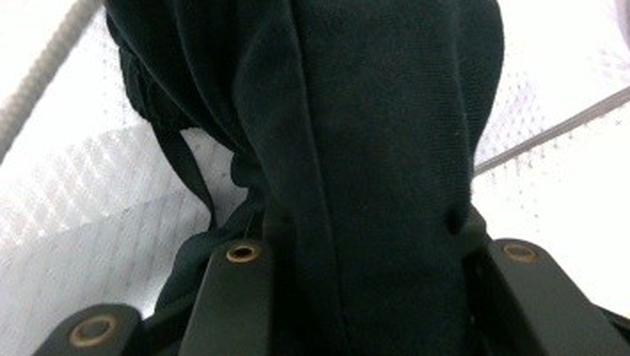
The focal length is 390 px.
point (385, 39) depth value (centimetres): 6.0
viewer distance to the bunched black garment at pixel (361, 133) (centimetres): 6.5
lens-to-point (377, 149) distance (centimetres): 6.5
